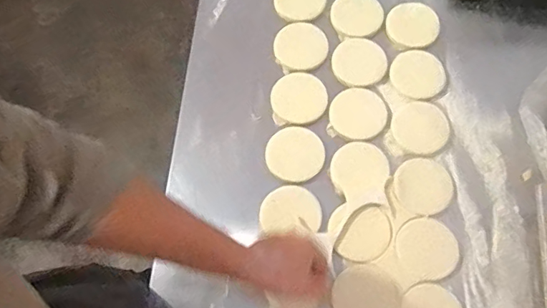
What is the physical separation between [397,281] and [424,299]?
4.5 cm

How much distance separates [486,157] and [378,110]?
0.648 feet

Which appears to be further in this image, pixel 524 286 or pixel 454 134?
pixel 454 134

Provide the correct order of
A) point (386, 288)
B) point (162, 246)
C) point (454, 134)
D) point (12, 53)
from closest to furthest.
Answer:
point (162, 246), point (386, 288), point (454, 134), point (12, 53)

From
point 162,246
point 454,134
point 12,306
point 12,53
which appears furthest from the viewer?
point 12,53

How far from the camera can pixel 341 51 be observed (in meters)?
0.870

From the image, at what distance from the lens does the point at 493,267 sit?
743 millimetres

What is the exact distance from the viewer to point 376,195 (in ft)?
2.521

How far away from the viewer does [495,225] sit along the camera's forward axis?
2.513ft

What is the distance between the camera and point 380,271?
0.737 meters

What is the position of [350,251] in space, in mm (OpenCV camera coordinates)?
(120, 153, 746)

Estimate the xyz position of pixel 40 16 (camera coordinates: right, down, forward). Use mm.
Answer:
(-942, -557, 1930)

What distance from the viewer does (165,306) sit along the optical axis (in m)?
0.733

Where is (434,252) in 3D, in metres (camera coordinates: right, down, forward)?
(0.250, 0.153, 0.742)

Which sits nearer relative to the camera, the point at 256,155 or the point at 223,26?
the point at 256,155

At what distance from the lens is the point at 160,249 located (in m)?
0.485

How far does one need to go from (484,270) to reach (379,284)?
16.6 centimetres

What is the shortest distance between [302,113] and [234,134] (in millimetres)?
124

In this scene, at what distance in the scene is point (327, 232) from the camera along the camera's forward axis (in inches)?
29.50

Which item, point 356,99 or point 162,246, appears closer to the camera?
point 162,246

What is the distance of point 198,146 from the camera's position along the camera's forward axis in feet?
2.650

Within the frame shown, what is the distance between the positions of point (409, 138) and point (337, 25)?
251mm

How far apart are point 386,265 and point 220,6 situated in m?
0.563
